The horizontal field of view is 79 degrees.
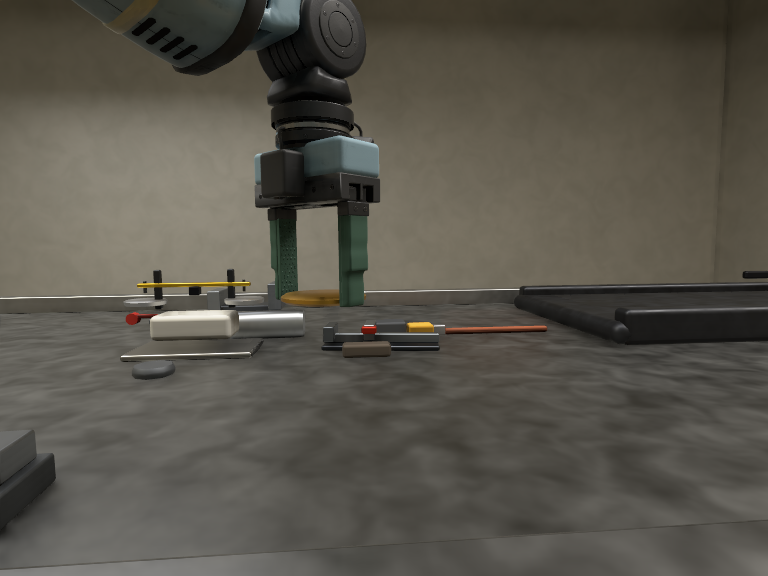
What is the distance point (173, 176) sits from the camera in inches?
263.46

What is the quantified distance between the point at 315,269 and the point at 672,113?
6056mm

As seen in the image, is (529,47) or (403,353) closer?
(403,353)

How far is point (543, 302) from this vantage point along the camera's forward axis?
1217 mm

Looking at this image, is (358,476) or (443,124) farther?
(443,124)

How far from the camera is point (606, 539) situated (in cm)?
22.6

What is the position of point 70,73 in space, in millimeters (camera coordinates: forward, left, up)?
(6454, 4357, 2981)

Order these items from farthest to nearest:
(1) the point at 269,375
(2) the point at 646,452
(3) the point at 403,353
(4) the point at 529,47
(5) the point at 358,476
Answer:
(4) the point at 529,47 > (3) the point at 403,353 > (1) the point at 269,375 > (2) the point at 646,452 > (5) the point at 358,476

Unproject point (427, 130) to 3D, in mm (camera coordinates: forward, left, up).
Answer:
(6946, -651, 2356)

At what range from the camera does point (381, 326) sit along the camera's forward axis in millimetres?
995

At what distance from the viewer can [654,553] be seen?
215mm

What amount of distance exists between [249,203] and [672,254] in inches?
262.73

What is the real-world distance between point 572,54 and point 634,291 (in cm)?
698.3

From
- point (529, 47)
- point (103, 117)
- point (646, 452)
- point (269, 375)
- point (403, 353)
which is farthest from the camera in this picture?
point (529, 47)

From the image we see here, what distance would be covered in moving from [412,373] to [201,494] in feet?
1.279

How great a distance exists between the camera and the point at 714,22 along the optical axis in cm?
717.9

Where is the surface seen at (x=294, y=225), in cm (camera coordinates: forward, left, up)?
(43.5, 8.4, 5.9)

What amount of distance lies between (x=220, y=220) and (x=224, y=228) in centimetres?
12.8

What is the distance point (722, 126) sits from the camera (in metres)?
7.326

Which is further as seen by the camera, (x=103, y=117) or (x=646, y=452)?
(x=103, y=117)

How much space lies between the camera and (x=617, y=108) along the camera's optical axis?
7167mm

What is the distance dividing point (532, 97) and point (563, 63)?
69.4cm

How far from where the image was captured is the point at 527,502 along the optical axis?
34.9 cm
